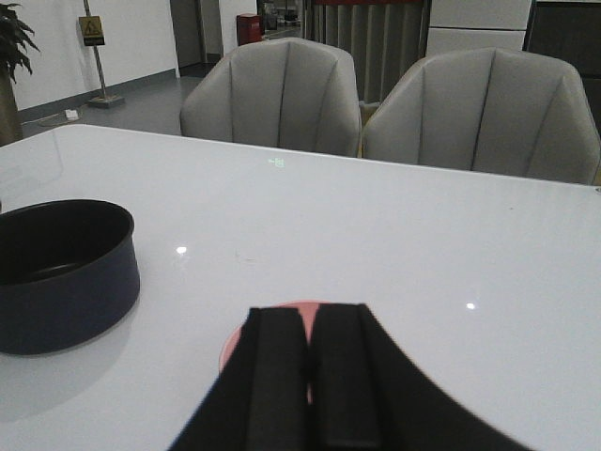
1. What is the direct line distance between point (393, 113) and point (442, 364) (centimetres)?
74.7 centimetres
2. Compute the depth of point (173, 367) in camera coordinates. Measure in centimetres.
42.4 centimetres
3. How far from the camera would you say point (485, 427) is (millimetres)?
71 millimetres
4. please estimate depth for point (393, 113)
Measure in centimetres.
106.8 centimetres
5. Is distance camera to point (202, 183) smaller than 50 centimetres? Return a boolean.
false
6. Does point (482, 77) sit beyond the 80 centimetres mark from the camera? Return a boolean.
true
